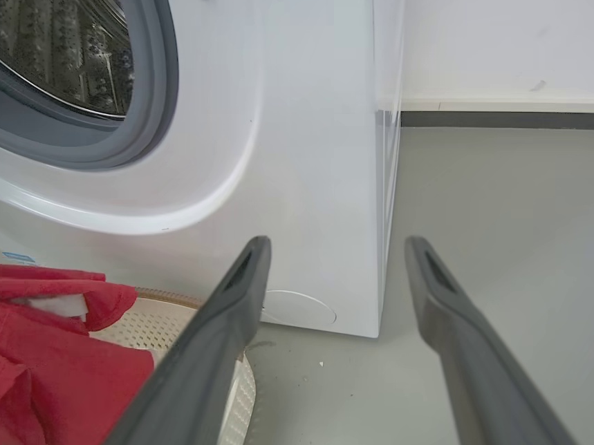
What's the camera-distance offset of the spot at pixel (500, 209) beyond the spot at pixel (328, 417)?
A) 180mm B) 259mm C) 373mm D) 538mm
A) 180mm
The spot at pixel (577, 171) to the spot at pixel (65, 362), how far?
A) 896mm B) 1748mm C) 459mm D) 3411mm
A) 896mm
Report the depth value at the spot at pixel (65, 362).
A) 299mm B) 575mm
A) 299mm
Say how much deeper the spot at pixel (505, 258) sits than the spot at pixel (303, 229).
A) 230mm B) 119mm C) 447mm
A) 230mm
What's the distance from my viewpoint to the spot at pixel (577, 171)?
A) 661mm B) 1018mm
A) 661mm
